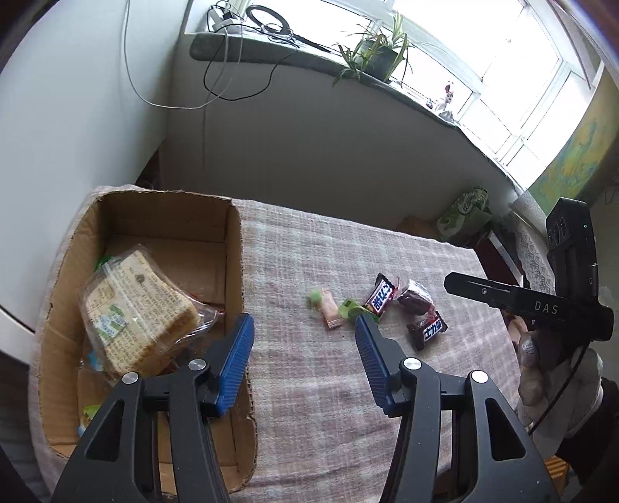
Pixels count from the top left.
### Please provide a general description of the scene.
Two grippers with blue-tipped fingers extend over a surface covered by a checked cloth. An open container with packaged food inside stands on the left, and several small wrapped items lie on the cloth. Behind them, a potted plant and some cables rest on a sill beneath a bright window.

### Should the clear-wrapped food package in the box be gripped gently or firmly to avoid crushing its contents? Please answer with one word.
Gently

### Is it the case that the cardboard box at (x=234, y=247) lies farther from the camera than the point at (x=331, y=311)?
No.

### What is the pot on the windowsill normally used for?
It is normally used for holding a growing plant.

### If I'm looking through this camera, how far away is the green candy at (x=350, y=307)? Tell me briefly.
About 27.0 cm from the camera.

